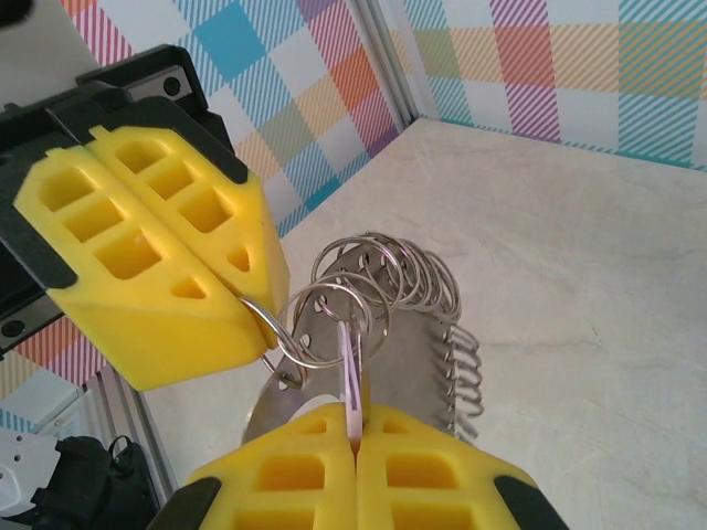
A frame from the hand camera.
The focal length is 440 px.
Operator: Guess how far point (x=20, y=394) is from the lens. In centimetres, please. Number only.
Robot: 68.8
Operator: Range to point (x=95, y=77) (centimetres)? Number only.
Robot: 13.9
Operator: Give me the direct distance from point (x=20, y=394) to point (x=540, y=353). In centimetres, please. Number only.
Robot: 77.2
Operator: What depth would a depth sensor at the camera report for point (x=107, y=77) (centimetres)? Number only.
Robot: 14.1
